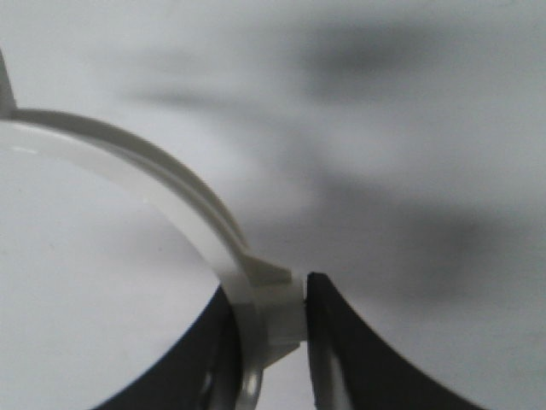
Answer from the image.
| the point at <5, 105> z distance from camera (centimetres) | 8.9 |
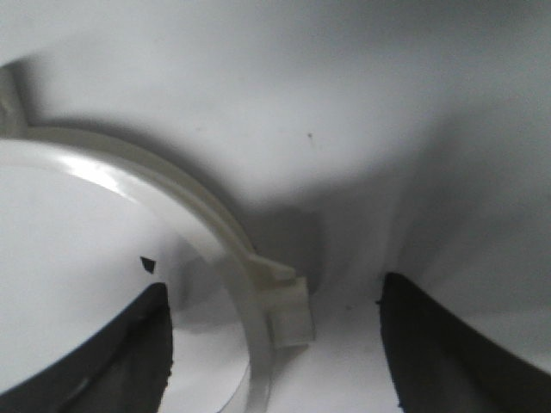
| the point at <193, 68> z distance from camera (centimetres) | 10.4 |
